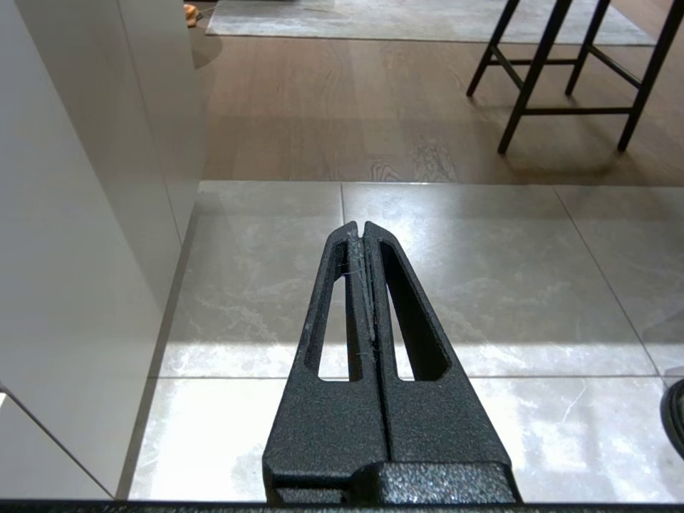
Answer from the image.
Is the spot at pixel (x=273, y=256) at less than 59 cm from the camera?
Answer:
No.
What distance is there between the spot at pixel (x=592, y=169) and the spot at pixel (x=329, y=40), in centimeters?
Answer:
Approx. 125.6 cm.
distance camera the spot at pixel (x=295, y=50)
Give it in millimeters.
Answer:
Approx. 2014 mm.
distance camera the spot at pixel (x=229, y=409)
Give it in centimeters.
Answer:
Approx. 85.7 cm.
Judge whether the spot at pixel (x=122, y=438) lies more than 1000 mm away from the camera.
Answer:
No.
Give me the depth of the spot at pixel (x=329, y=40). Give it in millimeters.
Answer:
Approx. 2104 mm.
